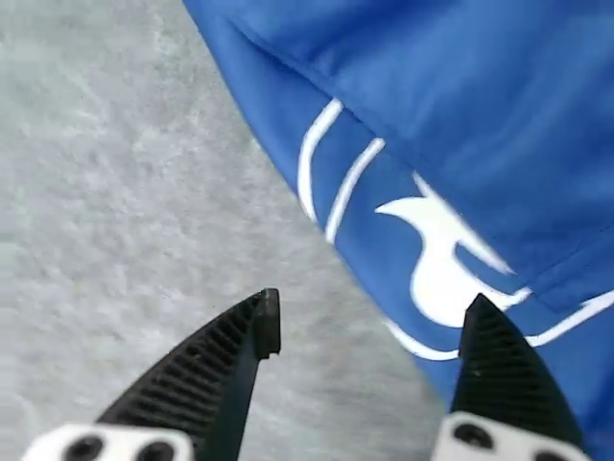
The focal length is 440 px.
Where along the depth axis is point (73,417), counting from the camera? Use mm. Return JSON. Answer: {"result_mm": 193}
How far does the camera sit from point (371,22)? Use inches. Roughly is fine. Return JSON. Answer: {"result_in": 5}
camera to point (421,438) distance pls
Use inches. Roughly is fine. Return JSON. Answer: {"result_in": 8}
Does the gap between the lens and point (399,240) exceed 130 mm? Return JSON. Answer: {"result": true}
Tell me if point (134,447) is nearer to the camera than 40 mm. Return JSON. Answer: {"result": false}
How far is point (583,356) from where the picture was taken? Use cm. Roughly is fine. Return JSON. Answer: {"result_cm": 15}
